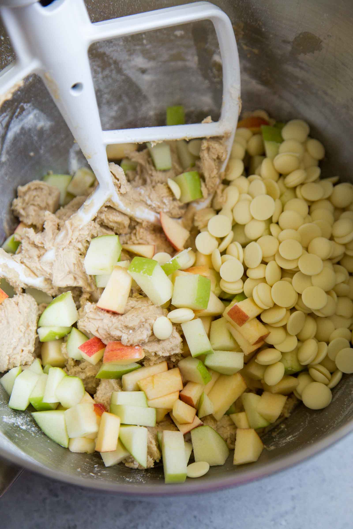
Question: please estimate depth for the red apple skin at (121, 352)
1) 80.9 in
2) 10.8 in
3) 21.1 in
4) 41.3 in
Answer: 2) 10.8 in

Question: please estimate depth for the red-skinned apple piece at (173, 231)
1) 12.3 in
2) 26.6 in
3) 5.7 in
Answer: 1) 12.3 in

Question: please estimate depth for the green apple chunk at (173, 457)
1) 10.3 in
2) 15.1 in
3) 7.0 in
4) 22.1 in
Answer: 1) 10.3 in

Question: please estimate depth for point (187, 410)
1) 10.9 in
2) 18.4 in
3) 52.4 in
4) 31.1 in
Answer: 1) 10.9 in

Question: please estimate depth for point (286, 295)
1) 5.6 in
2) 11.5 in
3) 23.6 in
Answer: 2) 11.5 in

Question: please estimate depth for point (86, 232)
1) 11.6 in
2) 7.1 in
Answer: 1) 11.6 in

